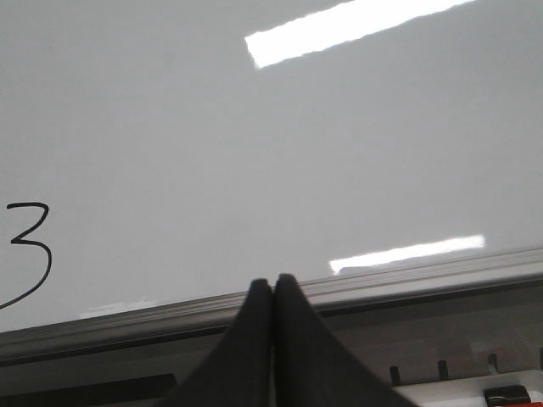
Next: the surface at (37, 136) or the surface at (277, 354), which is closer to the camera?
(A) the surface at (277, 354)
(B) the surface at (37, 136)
A
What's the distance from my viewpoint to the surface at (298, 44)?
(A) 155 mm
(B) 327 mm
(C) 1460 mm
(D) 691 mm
B
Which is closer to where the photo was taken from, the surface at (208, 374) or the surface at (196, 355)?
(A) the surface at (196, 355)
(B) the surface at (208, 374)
B
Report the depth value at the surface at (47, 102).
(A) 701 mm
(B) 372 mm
B
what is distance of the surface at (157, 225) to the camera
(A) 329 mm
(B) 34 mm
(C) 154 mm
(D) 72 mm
A
